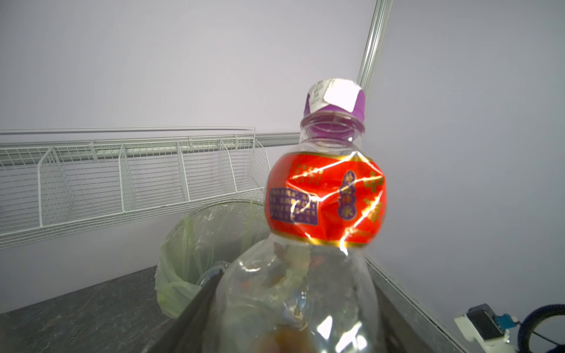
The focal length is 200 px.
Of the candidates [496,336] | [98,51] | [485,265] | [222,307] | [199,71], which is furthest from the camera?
[485,265]

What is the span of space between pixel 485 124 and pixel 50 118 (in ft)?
3.263

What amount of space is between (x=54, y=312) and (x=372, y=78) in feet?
3.795

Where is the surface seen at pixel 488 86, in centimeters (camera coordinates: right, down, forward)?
(51.0, -20.6, 49.8)

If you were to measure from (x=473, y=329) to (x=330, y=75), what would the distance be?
693 millimetres

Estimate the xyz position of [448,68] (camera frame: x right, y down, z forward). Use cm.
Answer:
(46.1, -27.8, 56.2)

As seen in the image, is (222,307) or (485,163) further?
(485,163)

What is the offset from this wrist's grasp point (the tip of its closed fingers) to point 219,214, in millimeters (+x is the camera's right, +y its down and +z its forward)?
(-166, 43, 403)

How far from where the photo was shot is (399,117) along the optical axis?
0.693 metres

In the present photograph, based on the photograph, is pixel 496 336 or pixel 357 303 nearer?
pixel 357 303

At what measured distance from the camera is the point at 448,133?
579 millimetres

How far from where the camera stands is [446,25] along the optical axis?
21.91 inches

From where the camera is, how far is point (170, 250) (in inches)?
14.19

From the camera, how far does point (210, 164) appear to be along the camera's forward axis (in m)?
0.614

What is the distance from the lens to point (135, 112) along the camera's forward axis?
0.465m

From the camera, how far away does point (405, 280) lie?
0.735 meters

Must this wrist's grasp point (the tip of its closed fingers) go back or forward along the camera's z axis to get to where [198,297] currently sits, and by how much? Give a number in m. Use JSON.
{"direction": "back", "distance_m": 0.018}

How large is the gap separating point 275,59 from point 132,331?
76.2 cm

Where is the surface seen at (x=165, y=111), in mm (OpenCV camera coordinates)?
(-301, -144, 495)

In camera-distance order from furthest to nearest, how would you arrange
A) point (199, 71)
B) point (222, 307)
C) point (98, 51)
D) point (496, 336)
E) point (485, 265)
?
point (485, 265) > point (199, 71) > point (98, 51) > point (496, 336) > point (222, 307)

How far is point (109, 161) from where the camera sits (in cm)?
47.8

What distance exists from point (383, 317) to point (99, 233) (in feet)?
2.349

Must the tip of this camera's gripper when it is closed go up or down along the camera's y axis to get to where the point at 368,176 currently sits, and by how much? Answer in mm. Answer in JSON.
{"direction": "up", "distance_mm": 50}

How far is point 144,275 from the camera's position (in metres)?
0.607

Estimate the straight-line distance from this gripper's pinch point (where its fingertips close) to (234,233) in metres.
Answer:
0.472

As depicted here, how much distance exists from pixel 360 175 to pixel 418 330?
0.736 meters
